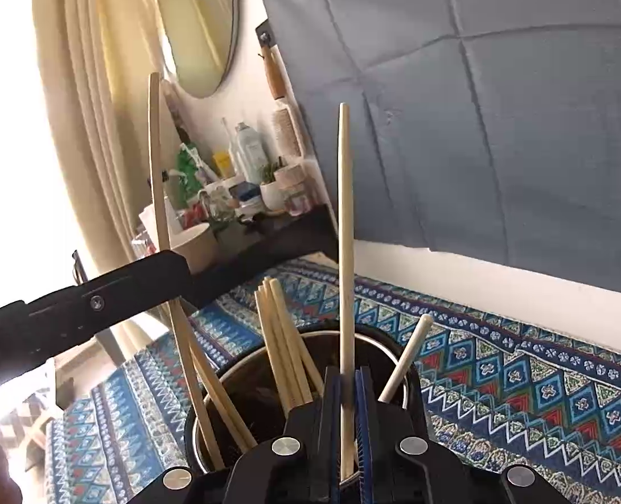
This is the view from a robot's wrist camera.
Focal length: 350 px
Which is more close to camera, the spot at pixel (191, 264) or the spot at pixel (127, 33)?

the spot at pixel (191, 264)

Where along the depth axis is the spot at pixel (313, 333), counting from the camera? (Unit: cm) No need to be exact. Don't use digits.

eighteen centimetres

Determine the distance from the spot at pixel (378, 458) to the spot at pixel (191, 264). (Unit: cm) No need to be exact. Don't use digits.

fifty-nine centimetres

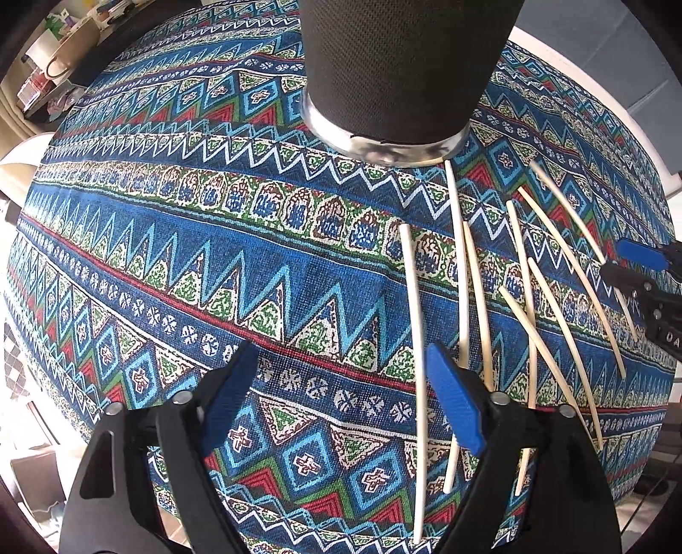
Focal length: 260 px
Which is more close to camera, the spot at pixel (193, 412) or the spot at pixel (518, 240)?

the spot at pixel (193, 412)

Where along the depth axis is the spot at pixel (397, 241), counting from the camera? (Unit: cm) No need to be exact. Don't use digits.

thirteen centimetres

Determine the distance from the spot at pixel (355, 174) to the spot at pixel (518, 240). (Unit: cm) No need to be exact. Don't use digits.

ten centimetres

